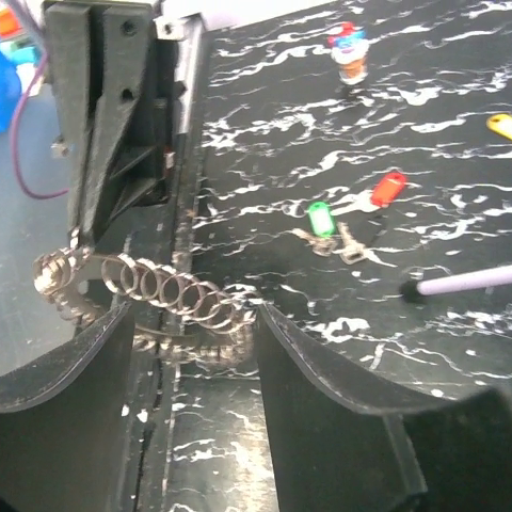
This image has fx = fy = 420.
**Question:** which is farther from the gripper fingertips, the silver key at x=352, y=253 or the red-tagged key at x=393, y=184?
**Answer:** red-tagged key

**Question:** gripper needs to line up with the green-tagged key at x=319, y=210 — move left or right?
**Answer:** right

